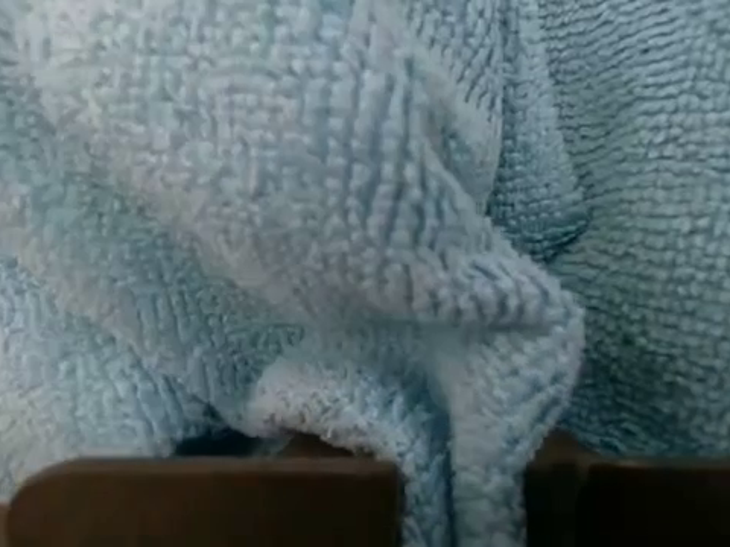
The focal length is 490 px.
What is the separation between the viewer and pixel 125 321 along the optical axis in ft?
0.25

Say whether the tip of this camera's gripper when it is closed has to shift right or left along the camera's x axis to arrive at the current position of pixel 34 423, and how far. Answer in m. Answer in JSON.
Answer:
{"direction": "left", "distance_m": 0.062}

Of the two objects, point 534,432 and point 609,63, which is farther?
point 609,63

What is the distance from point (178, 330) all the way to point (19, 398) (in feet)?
0.10

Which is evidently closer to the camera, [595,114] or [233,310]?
[233,310]

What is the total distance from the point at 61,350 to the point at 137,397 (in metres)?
0.01

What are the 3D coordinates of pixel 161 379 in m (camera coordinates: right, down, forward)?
(-0.033, 0.017, 0.080)

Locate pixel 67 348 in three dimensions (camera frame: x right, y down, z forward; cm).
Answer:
(-4.9, 1.2, 8.0)

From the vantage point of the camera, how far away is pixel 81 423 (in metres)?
0.08

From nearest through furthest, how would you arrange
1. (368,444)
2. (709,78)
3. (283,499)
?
1. (283,499)
2. (368,444)
3. (709,78)

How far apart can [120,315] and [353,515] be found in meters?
0.06

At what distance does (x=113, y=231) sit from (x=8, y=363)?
31 millimetres

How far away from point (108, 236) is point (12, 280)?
23 millimetres

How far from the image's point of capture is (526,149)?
0.316 ft

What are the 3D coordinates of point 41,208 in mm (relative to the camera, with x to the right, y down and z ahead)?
(-47, -9, 71)

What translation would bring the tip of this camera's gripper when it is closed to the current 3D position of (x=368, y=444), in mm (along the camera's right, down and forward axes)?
(-9, 1, -48)

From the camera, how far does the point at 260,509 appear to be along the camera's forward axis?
0.116ft

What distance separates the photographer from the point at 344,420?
0.216 feet

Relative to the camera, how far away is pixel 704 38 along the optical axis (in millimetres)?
90

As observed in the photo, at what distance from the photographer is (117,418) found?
0.254 feet

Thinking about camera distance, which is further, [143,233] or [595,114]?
[595,114]

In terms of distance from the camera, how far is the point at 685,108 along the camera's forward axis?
0.09 m

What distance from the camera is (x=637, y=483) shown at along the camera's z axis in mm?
36

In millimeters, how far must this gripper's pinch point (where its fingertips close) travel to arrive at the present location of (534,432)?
49

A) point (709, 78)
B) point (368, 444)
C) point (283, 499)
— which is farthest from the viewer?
point (709, 78)
